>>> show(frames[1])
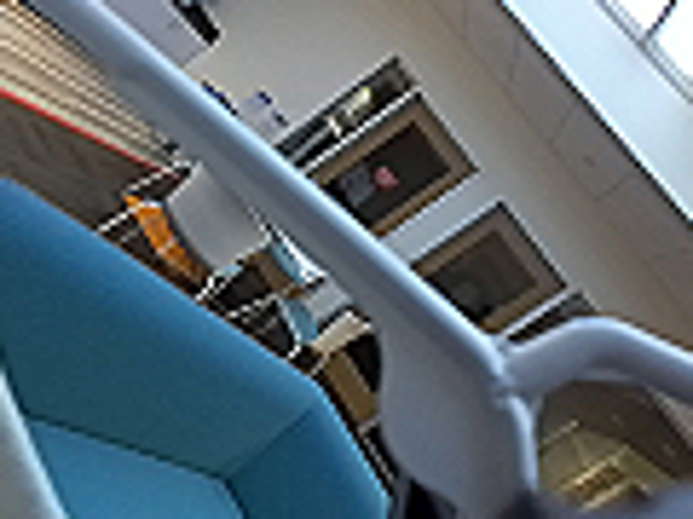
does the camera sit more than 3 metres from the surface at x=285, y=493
Nope.
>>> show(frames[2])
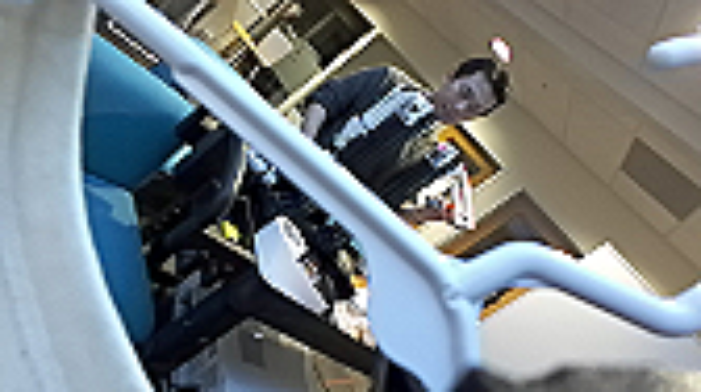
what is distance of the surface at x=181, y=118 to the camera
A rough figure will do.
1.1 metres.
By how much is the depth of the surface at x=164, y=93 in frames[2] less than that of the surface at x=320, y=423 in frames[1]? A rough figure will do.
0.4 metres.
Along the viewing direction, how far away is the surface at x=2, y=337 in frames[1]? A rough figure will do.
0.9 metres.
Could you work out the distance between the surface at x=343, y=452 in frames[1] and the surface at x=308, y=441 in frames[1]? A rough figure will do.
0.1 metres.
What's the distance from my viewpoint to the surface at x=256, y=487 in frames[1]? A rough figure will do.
1.4 metres.
